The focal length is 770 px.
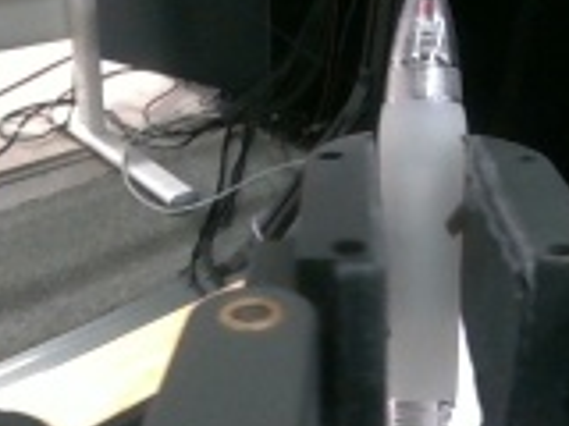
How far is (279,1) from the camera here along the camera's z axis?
1.75 m

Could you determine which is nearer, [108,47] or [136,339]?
[136,339]

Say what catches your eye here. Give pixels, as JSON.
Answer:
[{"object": "clear pen", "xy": [421, 260]}]

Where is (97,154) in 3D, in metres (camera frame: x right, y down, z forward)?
(-0.416, -0.129, 1.825)

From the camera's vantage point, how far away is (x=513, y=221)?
0.09 m

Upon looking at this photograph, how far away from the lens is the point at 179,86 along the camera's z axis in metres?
2.18

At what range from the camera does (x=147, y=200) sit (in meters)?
1.71

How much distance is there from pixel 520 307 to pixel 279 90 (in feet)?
5.87

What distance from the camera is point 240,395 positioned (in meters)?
0.07

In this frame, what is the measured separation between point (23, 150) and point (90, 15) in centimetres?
34.3

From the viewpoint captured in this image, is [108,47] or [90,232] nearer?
[90,232]

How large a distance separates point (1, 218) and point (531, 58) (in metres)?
1.06

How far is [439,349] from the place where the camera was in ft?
0.32

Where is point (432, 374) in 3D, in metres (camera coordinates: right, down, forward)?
(0.019, 0.021, 0.099)

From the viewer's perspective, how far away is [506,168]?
9.9 cm

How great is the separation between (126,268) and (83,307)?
0.14 metres

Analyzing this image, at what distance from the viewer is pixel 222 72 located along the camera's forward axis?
6.270 feet

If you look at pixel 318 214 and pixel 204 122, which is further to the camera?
pixel 204 122
